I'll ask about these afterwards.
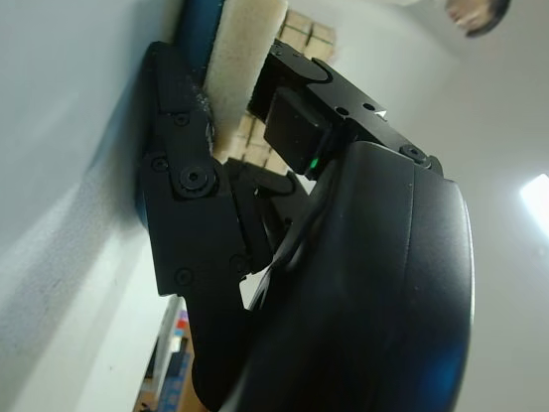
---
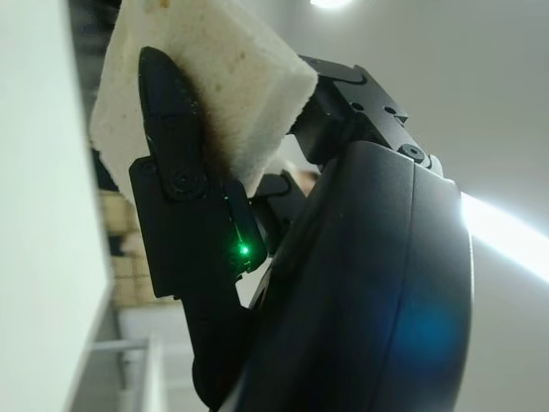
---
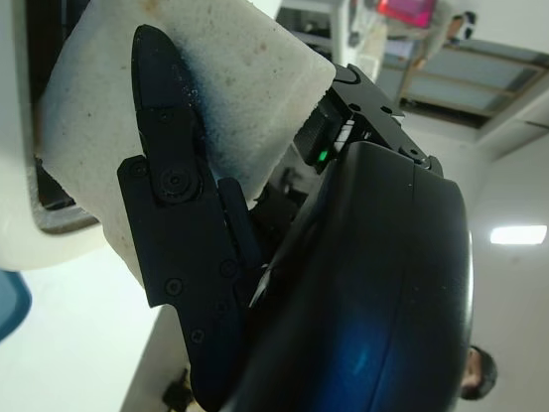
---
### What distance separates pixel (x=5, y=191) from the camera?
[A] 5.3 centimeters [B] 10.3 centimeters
[B] 10.3 centimeters

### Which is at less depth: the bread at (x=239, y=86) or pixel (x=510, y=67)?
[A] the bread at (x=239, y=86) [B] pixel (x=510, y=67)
[A] the bread at (x=239, y=86)

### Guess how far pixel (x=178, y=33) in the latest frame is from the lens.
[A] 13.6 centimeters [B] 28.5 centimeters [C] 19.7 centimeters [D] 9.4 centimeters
[D] 9.4 centimeters

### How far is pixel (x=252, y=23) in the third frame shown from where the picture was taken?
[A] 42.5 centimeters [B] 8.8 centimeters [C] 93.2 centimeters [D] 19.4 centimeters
[B] 8.8 centimeters

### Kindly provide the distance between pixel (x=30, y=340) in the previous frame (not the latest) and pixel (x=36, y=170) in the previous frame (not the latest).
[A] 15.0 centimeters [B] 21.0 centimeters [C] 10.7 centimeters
[B] 21.0 centimeters

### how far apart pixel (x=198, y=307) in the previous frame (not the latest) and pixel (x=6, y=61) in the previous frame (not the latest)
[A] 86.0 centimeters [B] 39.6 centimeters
[B] 39.6 centimeters

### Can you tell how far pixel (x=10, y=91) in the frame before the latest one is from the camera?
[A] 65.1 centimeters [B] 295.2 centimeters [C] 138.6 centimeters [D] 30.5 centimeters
[D] 30.5 centimeters

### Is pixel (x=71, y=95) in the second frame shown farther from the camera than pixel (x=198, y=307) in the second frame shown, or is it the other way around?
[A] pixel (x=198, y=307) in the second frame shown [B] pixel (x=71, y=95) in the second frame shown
[B] pixel (x=71, y=95) in the second frame shown

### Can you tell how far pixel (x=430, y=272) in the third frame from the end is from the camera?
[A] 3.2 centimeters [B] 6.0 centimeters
[B] 6.0 centimeters

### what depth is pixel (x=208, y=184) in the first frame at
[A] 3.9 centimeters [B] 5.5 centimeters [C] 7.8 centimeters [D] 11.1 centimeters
[C] 7.8 centimeters

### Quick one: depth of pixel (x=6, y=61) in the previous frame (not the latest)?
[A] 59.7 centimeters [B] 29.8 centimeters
[B] 29.8 centimeters

